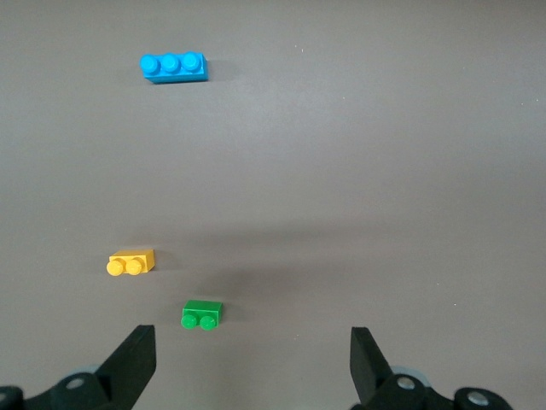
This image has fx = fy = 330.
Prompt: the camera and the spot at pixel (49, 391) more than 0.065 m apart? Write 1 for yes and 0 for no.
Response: 1

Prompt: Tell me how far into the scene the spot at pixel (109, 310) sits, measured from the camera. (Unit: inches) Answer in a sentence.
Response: The spot at pixel (109, 310) has a depth from the camera of 24.1 in.

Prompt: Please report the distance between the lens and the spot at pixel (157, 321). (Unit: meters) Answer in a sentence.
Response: The z-distance from the camera to the spot at pixel (157, 321) is 0.617 m.

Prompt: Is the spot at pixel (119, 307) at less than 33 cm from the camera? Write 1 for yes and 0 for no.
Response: 0

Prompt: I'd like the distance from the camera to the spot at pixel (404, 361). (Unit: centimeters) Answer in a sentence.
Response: In camera coordinates, the spot at pixel (404, 361) has a depth of 63.6 cm.

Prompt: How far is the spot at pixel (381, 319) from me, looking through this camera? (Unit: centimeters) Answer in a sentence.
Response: The spot at pixel (381, 319) sits 62.2 cm from the camera.

